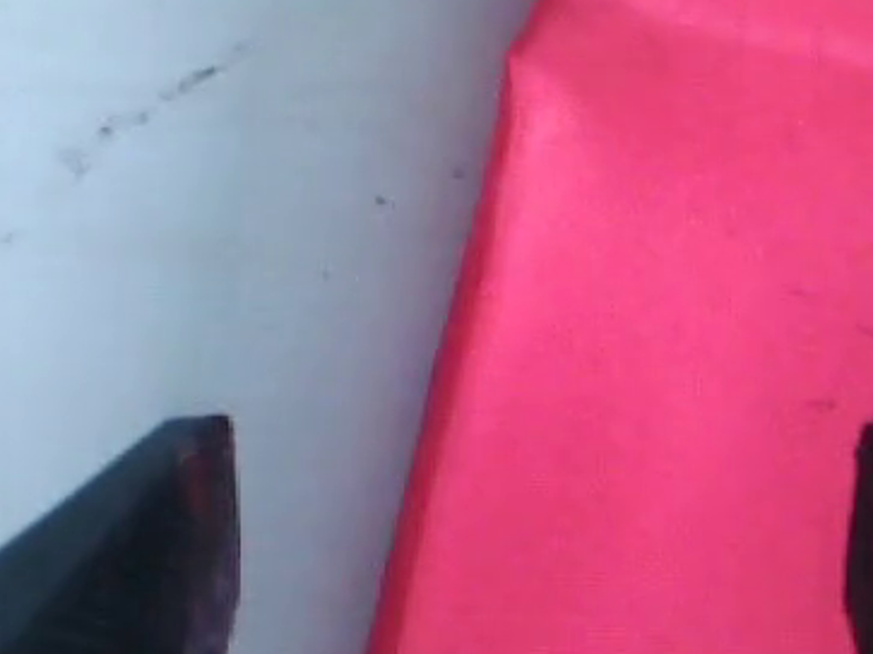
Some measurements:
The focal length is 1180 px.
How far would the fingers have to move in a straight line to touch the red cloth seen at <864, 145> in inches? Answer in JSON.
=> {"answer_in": 3.8}
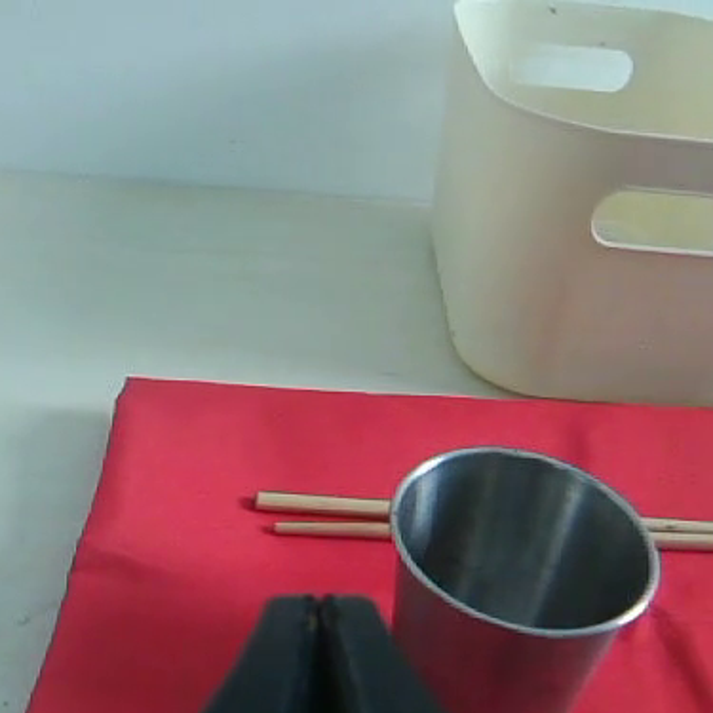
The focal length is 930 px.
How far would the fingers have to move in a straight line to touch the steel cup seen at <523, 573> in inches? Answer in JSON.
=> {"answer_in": 8.1}
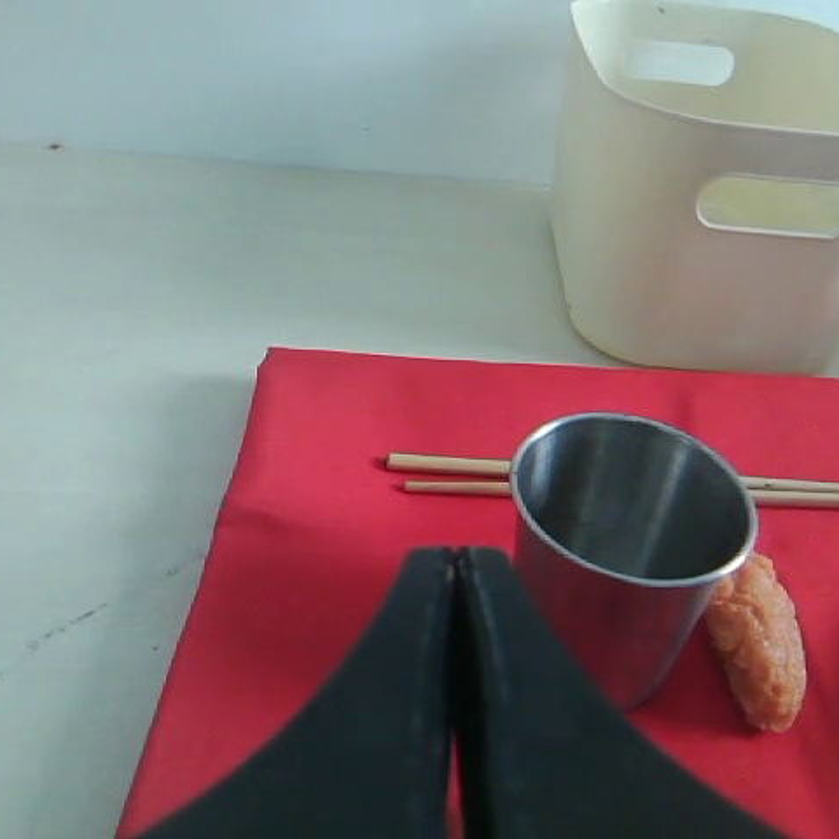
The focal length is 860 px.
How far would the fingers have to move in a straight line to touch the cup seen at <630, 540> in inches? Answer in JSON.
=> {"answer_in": 8.3}
